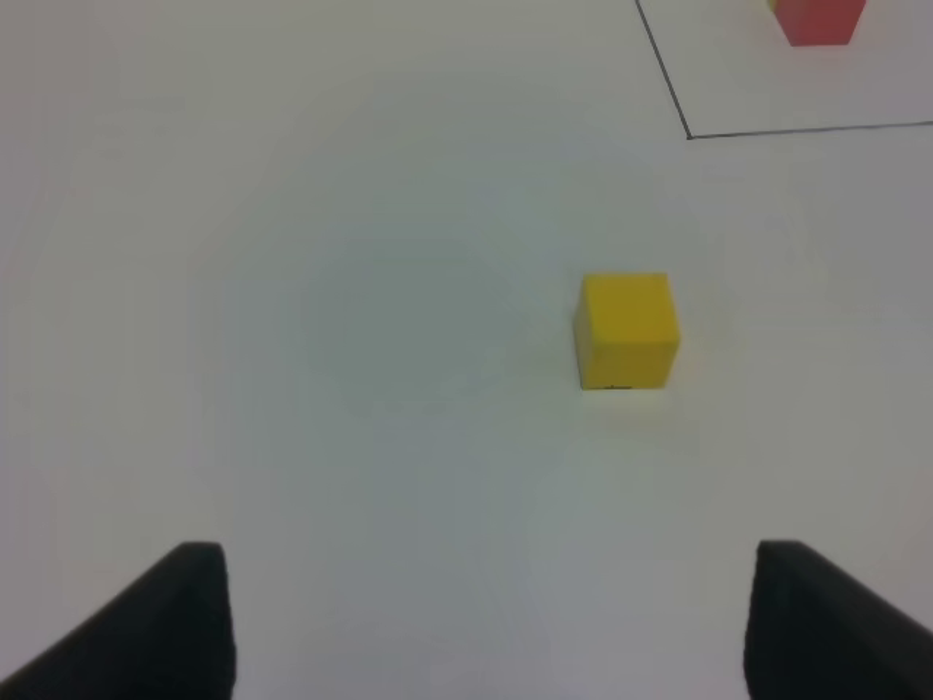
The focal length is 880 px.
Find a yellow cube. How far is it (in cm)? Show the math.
Position in the image: (627, 331)
Opposite edges: (626, 274), (626, 387)
Span in pixels = 387 − 274 = 113 px
Actual span ≈ 5.1 cm
Distance from the camera = focal length × actual span ÷ span in pixels = 880 × 5.1 ÷ 113 = 39.7 cm
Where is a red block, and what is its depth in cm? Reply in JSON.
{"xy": [811, 22], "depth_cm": 55.4}
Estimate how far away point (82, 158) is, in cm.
49.5
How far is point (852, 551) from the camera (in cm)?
36.6
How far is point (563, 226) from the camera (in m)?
0.470
